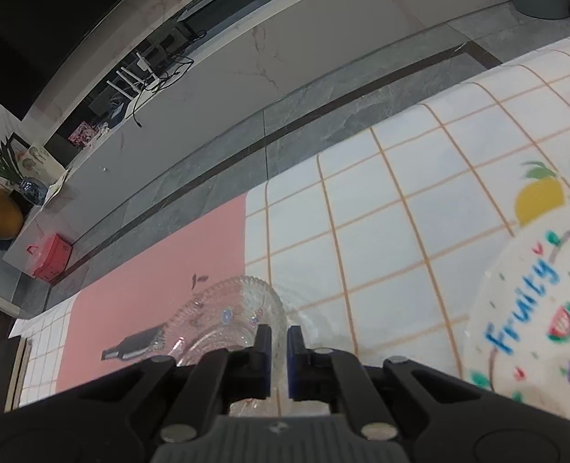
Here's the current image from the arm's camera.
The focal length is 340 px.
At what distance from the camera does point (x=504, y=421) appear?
2.0 inches
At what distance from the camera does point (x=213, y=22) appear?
52.4 inches
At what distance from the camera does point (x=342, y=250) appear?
8.2 inches
